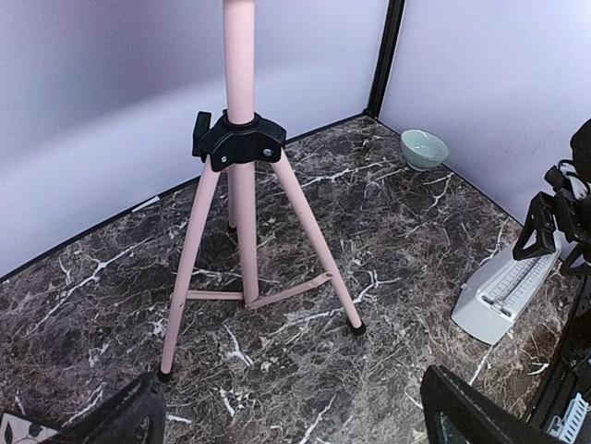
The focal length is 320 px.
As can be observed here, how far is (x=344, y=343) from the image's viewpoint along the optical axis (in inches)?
16.30

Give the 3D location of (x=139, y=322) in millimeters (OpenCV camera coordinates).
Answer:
(-215, 144, 412)

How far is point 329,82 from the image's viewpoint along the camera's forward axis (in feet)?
2.356

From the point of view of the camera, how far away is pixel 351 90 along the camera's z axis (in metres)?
0.785

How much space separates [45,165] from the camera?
408 mm

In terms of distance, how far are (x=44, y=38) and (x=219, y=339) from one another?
0.491 meters

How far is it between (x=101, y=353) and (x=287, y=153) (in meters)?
0.539

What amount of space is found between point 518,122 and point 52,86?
2.940ft

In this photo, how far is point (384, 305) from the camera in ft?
1.495

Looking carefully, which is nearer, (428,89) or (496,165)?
(496,165)

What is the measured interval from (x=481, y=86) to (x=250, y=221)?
26.02 inches

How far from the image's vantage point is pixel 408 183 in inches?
25.59

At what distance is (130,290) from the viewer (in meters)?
0.445

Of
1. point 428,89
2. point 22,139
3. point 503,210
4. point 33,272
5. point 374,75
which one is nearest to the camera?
point 22,139

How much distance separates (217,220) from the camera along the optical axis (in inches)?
21.68

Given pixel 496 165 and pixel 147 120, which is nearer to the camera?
pixel 147 120

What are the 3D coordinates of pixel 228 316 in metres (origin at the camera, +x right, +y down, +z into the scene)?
(-0.084, 0.132, 0.432)

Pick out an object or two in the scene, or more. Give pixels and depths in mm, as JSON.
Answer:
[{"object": "pink music stand", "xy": [238, 139], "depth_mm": 211}]
